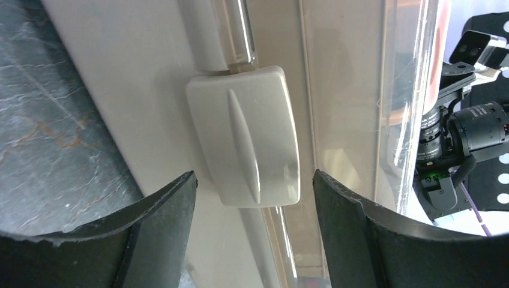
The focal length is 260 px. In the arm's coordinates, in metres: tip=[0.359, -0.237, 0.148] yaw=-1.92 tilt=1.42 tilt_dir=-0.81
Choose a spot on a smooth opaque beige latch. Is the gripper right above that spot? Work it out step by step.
Smooth opaque beige latch: at (245, 135)
Spot straight below the gripper: (248, 177)
Offset right in the image ≈ -0.013 m
Offset up in the image ≈ 0.022 m
Image right, in the arm's axes = (cos(yaw), sin(yaw)) = (cos(-1.92), sin(-1.92)) = (-0.342, -0.940)
Image up, in the arm's axes = (-sin(yaw), cos(yaw)) = (0.940, -0.342)
Move = offset right * image right + offset up * image up = -0.013 * (-0.342, -0.940) + 0.022 * (0.940, -0.342) = (0.025, 0.005) m
Target = tip + move = (0.359, -0.237) + (0.025, 0.005) = (0.384, -0.232) m
Distance to move = sqrt(0.025^2 + 0.005^2) = 0.025 m
Lined up (within 0.02 m)? 0.025 >= 0.02, so no
